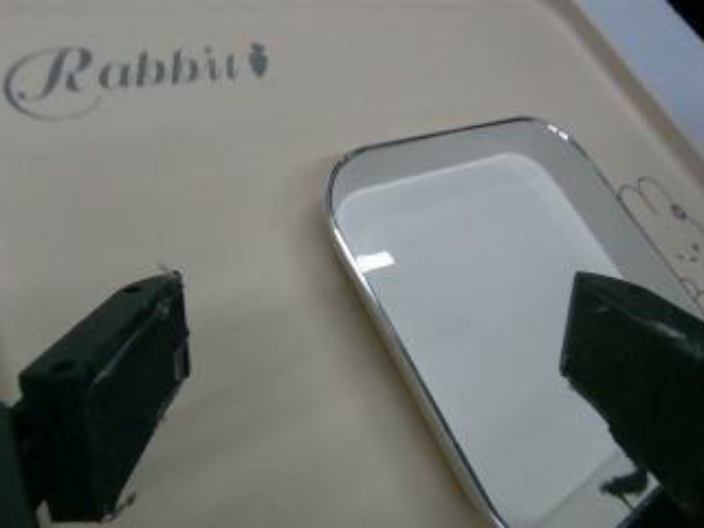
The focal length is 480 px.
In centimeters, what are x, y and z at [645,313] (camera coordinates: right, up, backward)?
(4.7, -0.8, -7.8)

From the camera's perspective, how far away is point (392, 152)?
212 mm

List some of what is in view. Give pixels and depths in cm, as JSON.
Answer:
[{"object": "beige tray", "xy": [205, 221], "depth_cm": 16.4}, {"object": "steel dish", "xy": [489, 320], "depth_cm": 19.5}]

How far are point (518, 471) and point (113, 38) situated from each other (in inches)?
8.73

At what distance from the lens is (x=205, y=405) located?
13.6 cm

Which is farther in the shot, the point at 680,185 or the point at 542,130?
the point at 680,185

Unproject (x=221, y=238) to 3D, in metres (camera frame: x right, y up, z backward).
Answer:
(-0.045, 0.009, -0.163)

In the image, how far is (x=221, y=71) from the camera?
7.78 inches

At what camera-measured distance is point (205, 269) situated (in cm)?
15.5

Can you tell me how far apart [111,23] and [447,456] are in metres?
0.206

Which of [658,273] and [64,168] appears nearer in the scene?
[64,168]

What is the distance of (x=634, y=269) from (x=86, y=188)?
0.839 feet

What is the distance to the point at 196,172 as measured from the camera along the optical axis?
0.170m

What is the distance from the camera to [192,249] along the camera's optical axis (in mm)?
156

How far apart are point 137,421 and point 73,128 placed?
12.6 cm

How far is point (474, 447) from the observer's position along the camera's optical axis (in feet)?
0.543

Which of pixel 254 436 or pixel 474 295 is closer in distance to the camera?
pixel 254 436

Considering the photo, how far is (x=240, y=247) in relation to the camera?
0.539 ft
